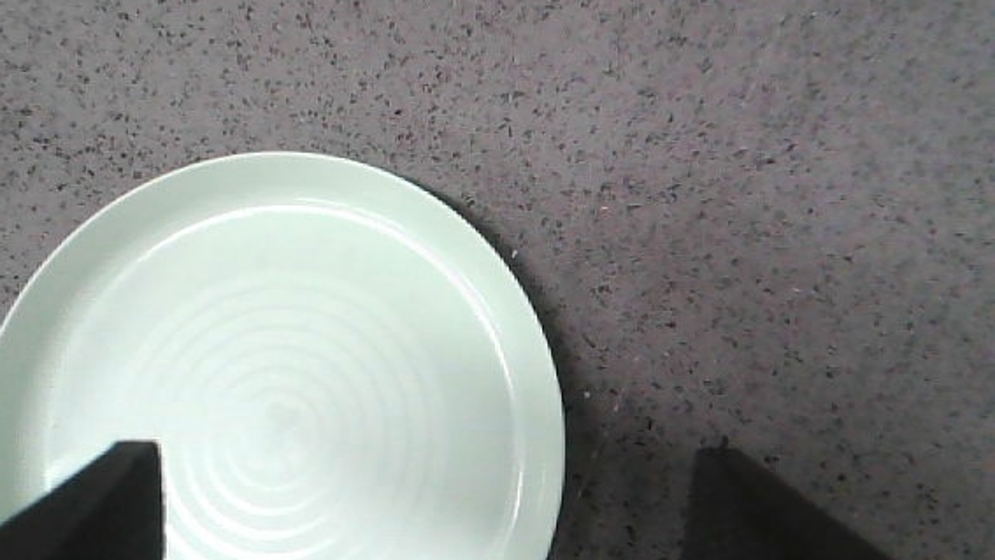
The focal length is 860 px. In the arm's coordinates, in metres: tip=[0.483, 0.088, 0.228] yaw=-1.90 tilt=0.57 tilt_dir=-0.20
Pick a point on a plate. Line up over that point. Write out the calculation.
Plate: pixel (293, 373)
Where the gripper would land: (458, 474)
Error right in the picture: about -0.056 m
Error up in the picture: about 0.033 m
Picture right, in the arm's axes = (cos(yaw), sin(yaw)) = (cos(-1.90), sin(-1.90)) = (-0.323, -0.946)
Picture up, in the arm's axes = (-sin(yaw), cos(yaw)) = (0.946, -0.323)
Move = error right * picture right + error up * picture up = -0.056 * (-0.323, -0.946) + 0.033 * (0.946, -0.323) = (0.049, 0.042) m
Target = tip + move = (0.483, 0.088) + (0.049, 0.042) = (0.532, 0.130) m
Length of the move = sqrt(0.049^2 + 0.042^2) = 0.065 m
Lined up already (within 0.02 m)? 0.065 >= 0.02, so no
